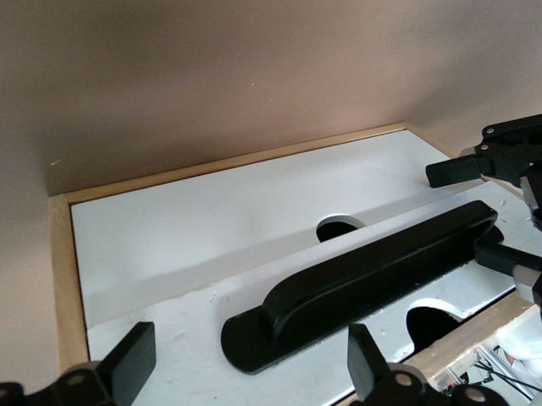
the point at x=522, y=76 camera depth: 42.9 centimeters
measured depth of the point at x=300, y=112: 28.3 centimeters
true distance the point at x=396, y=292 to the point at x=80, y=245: 20.0 centimeters
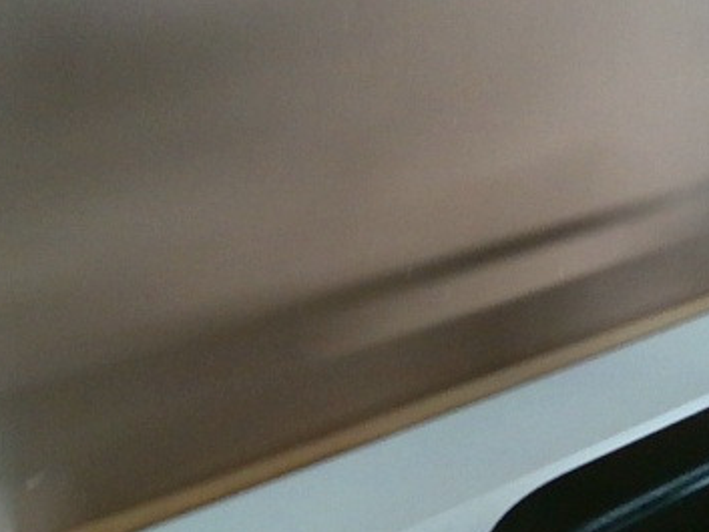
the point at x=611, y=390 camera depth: 32.8 centimeters
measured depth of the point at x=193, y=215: 24.1 centimeters
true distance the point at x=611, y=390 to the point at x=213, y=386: 17.0 centimeters
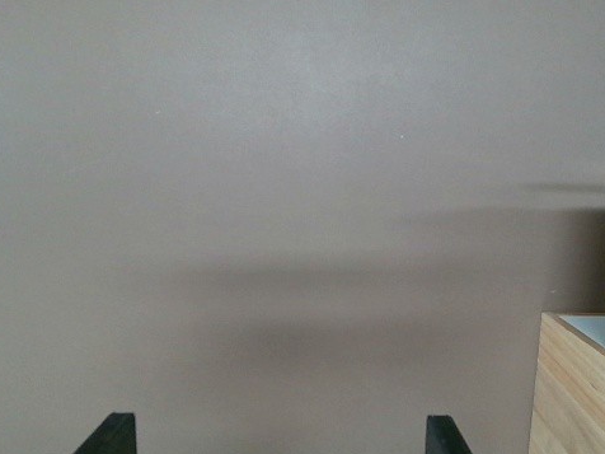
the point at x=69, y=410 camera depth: 60.8 centimeters
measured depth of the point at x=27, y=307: 58.8 centimeters
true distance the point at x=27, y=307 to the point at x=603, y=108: 69.8 centimeters
